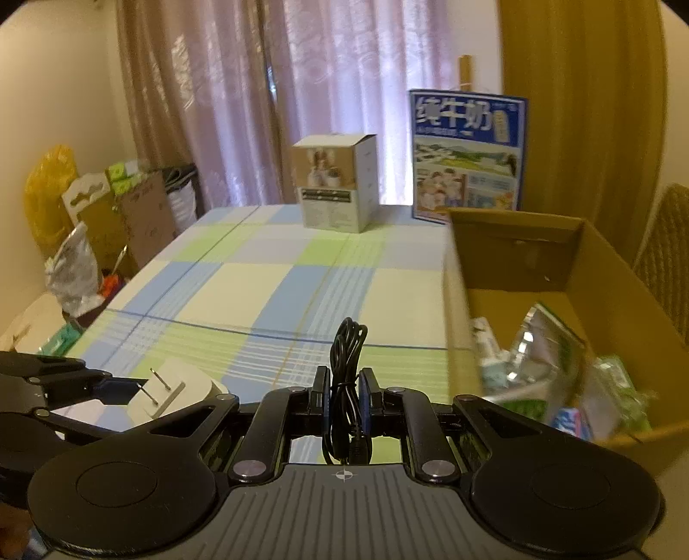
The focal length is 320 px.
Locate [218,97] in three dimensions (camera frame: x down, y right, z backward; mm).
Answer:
(-1025, -634, -1325)

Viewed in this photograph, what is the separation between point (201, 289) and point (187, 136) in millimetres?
1449

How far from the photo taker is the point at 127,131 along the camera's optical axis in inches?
58.62

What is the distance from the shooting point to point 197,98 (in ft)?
4.405

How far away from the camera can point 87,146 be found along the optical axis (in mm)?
1277

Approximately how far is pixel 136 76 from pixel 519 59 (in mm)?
1984

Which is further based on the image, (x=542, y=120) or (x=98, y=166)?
(x=98, y=166)

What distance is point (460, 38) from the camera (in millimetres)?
820

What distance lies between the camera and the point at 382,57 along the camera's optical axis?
3.731 feet

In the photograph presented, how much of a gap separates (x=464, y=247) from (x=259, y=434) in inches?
16.00

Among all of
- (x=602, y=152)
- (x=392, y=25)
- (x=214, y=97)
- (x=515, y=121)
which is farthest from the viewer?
(x=214, y=97)

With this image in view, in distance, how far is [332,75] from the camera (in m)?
1.244

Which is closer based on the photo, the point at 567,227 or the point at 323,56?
the point at 567,227

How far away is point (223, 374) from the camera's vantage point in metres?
0.374

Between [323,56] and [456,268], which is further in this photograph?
[323,56]

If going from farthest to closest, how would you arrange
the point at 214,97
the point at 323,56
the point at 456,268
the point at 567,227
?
the point at 214,97
the point at 323,56
the point at 567,227
the point at 456,268

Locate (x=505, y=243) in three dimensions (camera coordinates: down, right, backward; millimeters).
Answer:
(-76, 222, -399)

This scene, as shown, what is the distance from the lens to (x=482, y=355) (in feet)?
0.874

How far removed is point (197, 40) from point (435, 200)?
1.554m

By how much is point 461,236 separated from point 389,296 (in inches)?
5.36

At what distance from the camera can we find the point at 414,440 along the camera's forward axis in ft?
0.216

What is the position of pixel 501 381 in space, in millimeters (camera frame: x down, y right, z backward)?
(72, 138, -251)

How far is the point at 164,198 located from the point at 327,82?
3.111 feet
